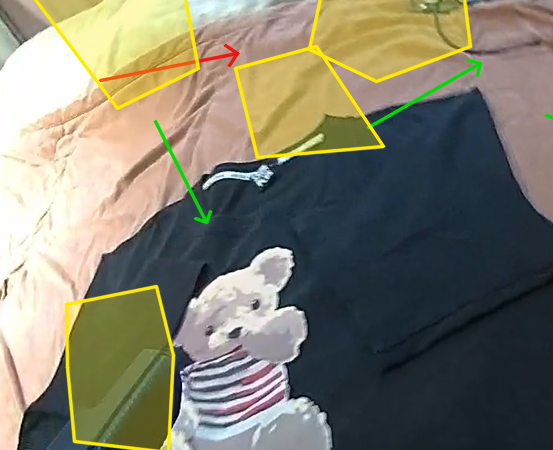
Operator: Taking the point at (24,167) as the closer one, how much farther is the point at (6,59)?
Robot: Roughly 56.7 cm farther from the camera.
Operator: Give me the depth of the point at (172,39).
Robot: The camera is 97.4 cm from the point at (172,39).
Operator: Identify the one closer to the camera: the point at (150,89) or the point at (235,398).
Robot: Should be the point at (235,398).
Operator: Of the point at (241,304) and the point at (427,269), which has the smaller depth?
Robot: The point at (427,269) is the nearer one.
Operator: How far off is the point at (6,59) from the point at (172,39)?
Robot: That's roughly 102.5 cm.
